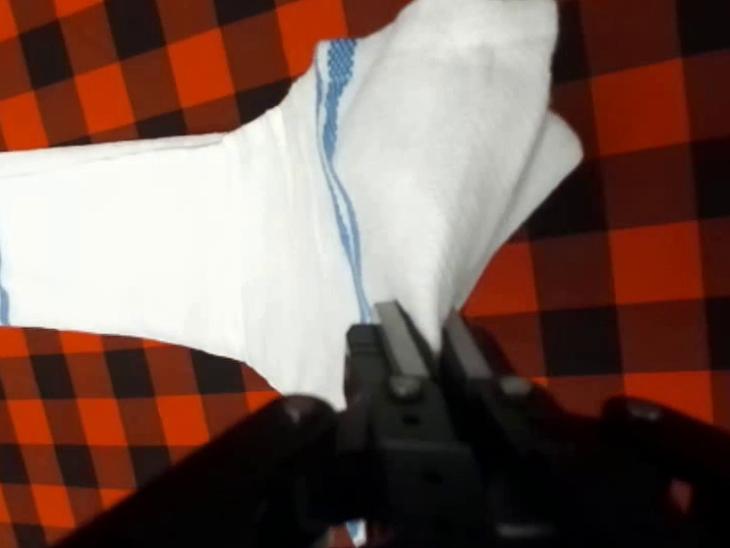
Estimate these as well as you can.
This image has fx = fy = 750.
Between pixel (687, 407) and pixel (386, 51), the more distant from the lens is pixel (687, 407).
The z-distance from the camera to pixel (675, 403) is 42.8 centimeters.
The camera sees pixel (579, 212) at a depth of 41.5 centimeters.
